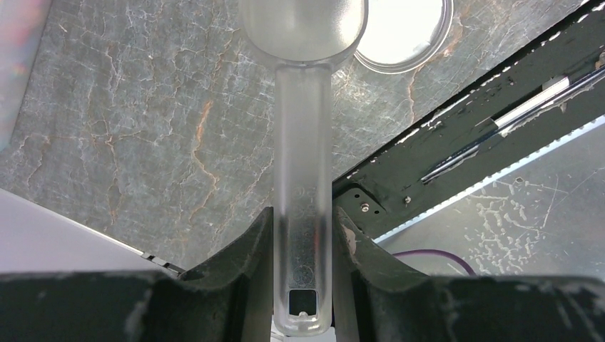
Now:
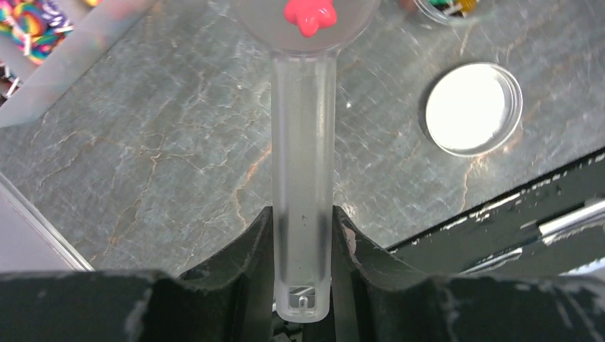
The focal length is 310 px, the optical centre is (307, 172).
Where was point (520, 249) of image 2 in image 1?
[477, 146]
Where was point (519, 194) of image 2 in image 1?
[469, 94]
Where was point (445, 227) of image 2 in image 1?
[399, 141]
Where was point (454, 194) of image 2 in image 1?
[400, 110]
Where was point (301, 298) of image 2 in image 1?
moved
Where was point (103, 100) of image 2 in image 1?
[32, 102]
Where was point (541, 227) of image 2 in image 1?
[496, 121]
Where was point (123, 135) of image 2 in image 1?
[70, 129]
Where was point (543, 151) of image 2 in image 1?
[488, 44]
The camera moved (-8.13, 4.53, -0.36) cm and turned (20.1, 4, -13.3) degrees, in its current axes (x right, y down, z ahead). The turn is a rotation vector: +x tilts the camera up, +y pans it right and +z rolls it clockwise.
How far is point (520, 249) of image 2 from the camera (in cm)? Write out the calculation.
Match in image 1: (477, 146)
Lens distortion: small
With the camera's turn undone = (477, 146) rotated by (-20.1, -4, 13.3) degrees = (447, 294)
Parallax in x = 447 - 520 = -73 px
Pixels from centre = 447 - 307 = 140 px
Depth = (focal length · move right - pixels from centre · move ahead) / parallax = (310 · (-8.13) - 140 · (-0.36)) / (-73) = (-2520.3 - (-50.4)) / (-73) = -2469.9 / (-73) = 33.8 cm
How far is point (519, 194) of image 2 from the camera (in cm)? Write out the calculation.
Match in image 1: (469, 94)
Lens distortion: small
With the camera's turn undone = (469, 94) rotated by (-20.1, -4, 13.3) degrees = (442, 240)
Parallax in x = 442 - 519 = -77 px
Pixels from centre = 442 - 307 = 135 px
Depth = (focal length · move right - pixels from centre · move ahead) / parallax = (310 · (-8.13) - 135 · (-0.36)) / (-77) = (-2520.3 - (-48.6)) / (-77) = -2471.7 / (-77) = 32.1 cm
